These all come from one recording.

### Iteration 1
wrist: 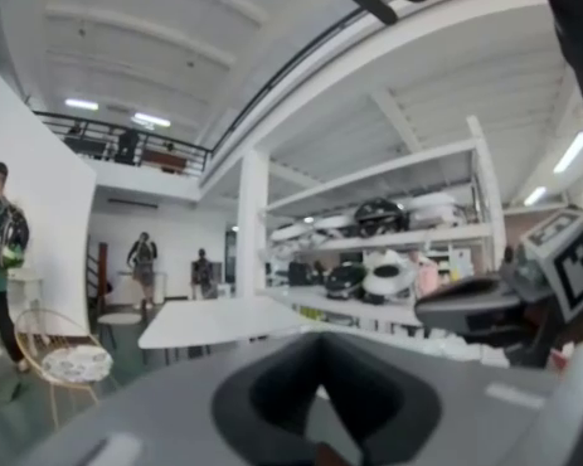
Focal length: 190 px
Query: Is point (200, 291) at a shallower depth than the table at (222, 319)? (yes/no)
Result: No.
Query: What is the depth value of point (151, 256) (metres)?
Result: ~3.95 m.
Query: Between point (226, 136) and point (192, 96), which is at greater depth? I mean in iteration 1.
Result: Point (192, 96).
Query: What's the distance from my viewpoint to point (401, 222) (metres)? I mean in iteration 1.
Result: ~0.99 m.

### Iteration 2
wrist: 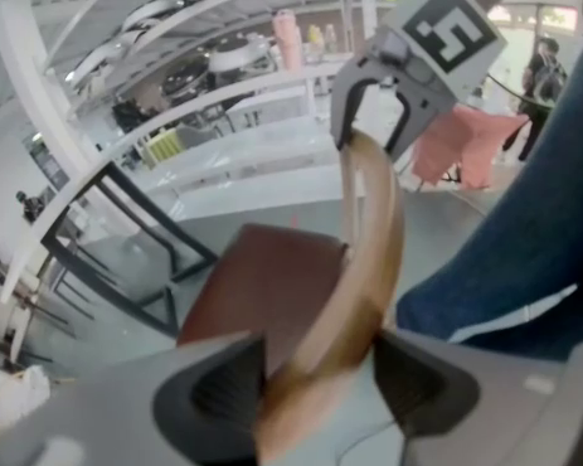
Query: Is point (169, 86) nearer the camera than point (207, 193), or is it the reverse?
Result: Point (169, 86).
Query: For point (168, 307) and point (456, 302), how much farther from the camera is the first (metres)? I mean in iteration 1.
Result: ~0.90 m.
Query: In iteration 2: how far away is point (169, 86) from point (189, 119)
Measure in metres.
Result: ~5.23 m.
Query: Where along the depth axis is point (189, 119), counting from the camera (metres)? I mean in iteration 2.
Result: ~4.77 m.
